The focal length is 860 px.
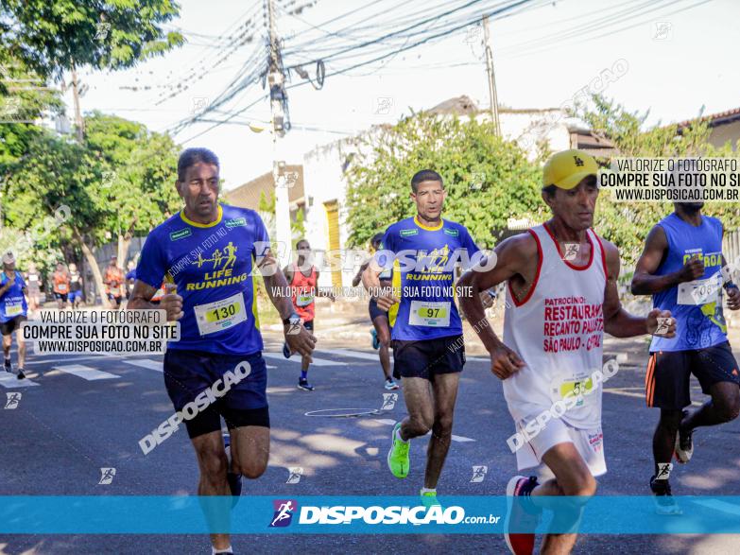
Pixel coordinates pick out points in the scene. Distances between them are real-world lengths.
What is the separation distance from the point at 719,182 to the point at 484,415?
8.00m

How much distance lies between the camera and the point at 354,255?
2904 cm

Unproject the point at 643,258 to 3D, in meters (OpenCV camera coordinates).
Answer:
(1.77, -0.12, 5.53)

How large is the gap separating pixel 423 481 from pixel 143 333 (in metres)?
2.35

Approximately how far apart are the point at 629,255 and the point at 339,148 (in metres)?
19.0

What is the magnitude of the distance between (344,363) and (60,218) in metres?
23.5

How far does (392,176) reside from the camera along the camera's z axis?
852 inches

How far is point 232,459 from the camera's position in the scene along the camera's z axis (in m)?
4.57

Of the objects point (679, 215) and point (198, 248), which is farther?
point (679, 215)

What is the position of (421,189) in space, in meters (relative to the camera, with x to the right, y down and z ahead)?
(0.37, -0.62, 6.07)

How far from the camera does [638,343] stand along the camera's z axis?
15.6 metres

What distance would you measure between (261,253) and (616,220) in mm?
10972

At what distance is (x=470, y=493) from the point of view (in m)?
6.03

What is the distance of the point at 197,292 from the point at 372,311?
7555 mm

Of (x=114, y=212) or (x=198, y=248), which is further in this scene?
(x=114, y=212)

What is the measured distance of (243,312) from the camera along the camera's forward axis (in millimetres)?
4723

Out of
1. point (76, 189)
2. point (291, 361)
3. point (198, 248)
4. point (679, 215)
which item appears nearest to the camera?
point (198, 248)

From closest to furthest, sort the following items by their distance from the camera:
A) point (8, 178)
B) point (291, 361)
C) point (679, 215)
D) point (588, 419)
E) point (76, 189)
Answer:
point (588, 419) → point (679, 215) → point (291, 361) → point (8, 178) → point (76, 189)

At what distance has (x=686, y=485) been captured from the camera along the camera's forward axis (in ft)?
20.0

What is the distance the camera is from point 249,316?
15.6ft

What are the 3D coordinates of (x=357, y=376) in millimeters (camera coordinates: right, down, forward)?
(-192, 1555, 13403)

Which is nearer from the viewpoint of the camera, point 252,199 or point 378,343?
point 378,343

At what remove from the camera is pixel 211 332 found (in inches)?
182
